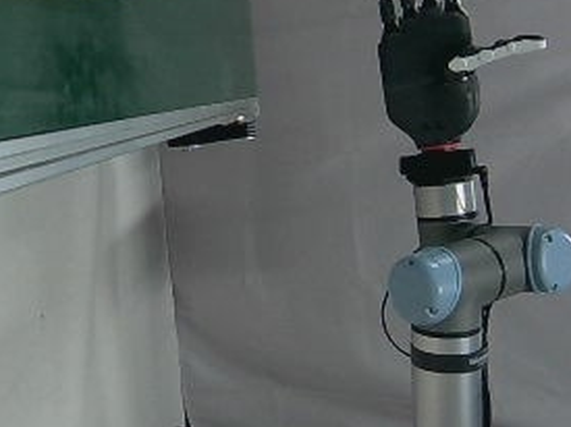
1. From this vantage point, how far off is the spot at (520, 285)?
Approximately 1.053 meters.
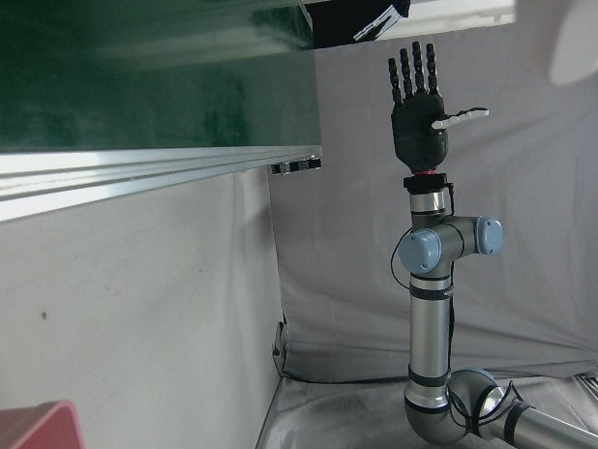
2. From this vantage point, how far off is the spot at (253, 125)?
Approximately 0.401 meters.
